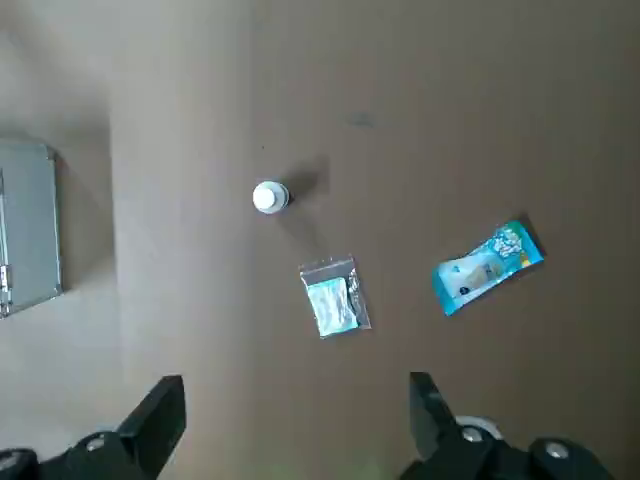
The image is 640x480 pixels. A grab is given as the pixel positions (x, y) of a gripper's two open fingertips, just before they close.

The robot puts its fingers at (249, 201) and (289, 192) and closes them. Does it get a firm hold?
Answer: Yes

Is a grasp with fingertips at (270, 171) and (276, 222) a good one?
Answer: Yes

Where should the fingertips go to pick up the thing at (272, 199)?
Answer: [[266, 174], [274, 219]]

